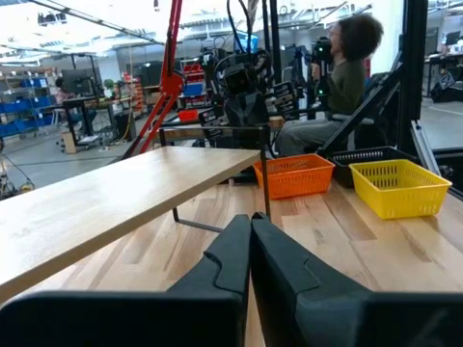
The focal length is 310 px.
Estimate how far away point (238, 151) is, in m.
0.46
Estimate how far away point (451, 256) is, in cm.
39.7
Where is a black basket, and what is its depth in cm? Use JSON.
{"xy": [345, 155], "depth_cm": 73.1}
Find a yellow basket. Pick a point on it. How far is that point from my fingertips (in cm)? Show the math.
Where the fingertips would meet: at (253, 230), depth ≈ 11.0 cm
Yellow basket: at (401, 189), depth ≈ 48.1 cm
Ahead = object depth − fingertip depth = 48.1 − 11.0 = 37.1 cm
Right of the fingertips ≈ 26.4 cm
Down from the fingertips ≈ 0.2 cm
Straight-line distance = √(ahead² + right² + down²) = √(37.1² + 26.4² + 0.2²) = 45.5 cm
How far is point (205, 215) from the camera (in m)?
0.61
